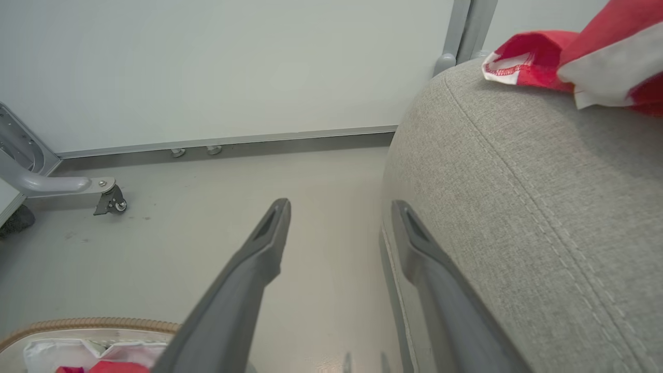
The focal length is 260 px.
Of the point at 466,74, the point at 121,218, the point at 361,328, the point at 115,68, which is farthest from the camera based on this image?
the point at 121,218

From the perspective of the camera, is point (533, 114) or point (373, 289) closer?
point (533, 114)

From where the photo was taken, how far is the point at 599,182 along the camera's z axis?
0.128m

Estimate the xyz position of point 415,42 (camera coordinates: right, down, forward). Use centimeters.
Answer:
(15.8, -27.1, 47.2)

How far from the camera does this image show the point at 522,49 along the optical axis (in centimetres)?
18.6

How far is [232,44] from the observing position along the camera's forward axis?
0.460m

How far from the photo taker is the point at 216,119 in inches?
22.57

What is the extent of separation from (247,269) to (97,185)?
0.674 m

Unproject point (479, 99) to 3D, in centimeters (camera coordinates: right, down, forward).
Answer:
(12.0, -7.0, 20.3)

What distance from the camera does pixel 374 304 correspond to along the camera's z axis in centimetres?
41.6

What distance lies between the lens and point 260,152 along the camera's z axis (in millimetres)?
690

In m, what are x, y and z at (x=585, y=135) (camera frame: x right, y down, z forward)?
(0.152, -0.030, 0.146)

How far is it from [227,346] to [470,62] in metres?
0.307

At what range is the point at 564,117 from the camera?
159 millimetres

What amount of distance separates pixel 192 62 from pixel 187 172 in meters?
0.288

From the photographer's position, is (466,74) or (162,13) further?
(162,13)

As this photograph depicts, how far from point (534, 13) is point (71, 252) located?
102.9cm

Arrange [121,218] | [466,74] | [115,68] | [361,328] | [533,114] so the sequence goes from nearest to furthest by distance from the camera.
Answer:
[533,114], [466,74], [361,328], [115,68], [121,218]

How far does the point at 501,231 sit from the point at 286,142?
24.59 inches

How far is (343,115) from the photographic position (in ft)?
1.908

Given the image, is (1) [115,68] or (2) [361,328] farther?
(1) [115,68]

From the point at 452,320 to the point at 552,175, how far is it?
0.437ft

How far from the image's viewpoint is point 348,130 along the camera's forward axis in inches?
24.12
